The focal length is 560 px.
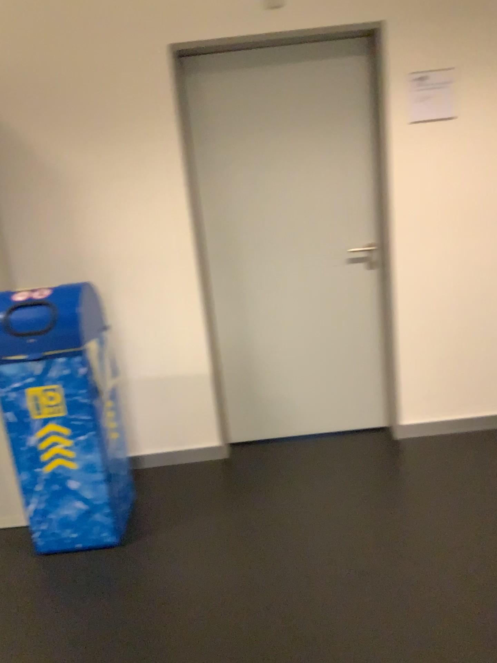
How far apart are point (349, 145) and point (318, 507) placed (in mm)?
1702

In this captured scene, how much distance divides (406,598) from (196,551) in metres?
0.82

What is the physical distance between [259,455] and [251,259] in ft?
3.40

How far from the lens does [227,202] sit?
2754 millimetres

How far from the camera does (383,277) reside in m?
2.86

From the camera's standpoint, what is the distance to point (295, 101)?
2.63 metres

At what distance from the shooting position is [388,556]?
82.0 inches

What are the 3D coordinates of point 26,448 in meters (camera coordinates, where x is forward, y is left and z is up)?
(2.26, 0.90, -0.50)

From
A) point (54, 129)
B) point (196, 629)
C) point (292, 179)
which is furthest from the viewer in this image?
point (292, 179)

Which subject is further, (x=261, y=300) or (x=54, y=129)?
(x=261, y=300)

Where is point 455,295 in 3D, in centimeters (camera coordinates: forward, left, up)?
(277, -104, 14)

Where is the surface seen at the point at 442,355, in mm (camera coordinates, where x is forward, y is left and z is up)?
(2850, -1001, -157)

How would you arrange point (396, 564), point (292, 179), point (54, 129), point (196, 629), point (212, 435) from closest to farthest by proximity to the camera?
1. point (196, 629)
2. point (396, 564)
3. point (54, 129)
4. point (292, 179)
5. point (212, 435)

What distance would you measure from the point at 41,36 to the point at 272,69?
3.37 ft

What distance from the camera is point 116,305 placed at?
108 inches

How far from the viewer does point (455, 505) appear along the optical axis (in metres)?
2.35

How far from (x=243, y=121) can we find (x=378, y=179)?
72 centimetres

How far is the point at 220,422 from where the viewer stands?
2938 mm

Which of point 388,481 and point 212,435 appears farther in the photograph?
point 212,435

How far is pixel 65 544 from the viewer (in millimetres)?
2320

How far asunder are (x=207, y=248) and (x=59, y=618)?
1.72 m

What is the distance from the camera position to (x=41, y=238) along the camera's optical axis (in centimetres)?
264
